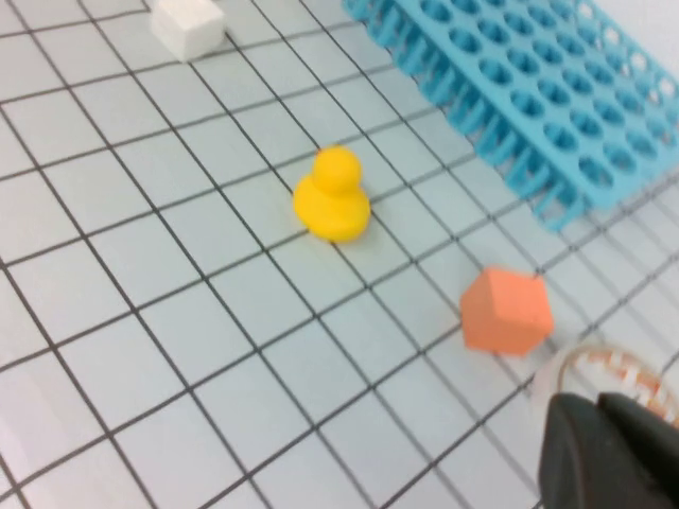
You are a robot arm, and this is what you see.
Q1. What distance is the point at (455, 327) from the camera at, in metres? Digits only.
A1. 0.380

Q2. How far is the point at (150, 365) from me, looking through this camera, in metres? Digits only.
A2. 0.304

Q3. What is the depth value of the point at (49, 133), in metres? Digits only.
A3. 0.356

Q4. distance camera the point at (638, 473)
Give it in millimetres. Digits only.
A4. 85

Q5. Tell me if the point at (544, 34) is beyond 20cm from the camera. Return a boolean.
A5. True

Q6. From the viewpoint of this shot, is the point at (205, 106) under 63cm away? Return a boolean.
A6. True

